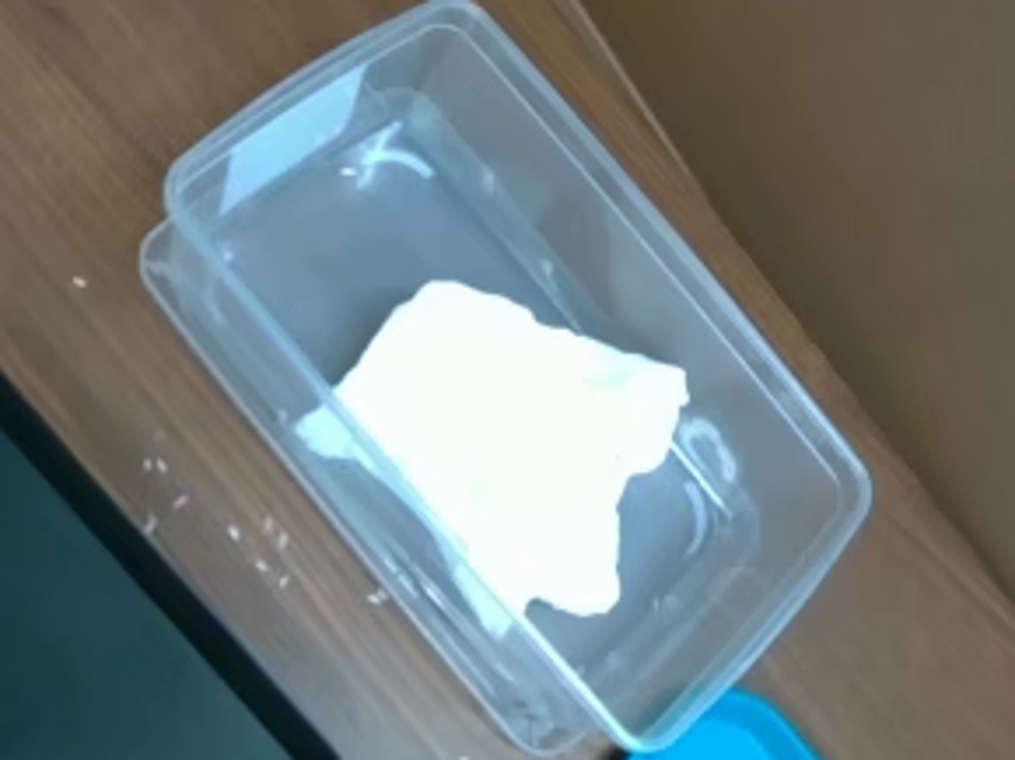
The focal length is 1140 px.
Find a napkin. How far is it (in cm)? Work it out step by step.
Location: (505, 432)
Edges: (455, 546), (545, 326)
Apparent span = √((545 - 455)² + (546 - 326)²) = 238 px
True span ≈ 12.2 cm
Distance = focal length · true span / apparent span = 1140 · 12.2 / 238 = 58.4 cm
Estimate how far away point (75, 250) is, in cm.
54.2
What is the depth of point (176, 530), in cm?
52.4
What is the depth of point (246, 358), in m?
0.53
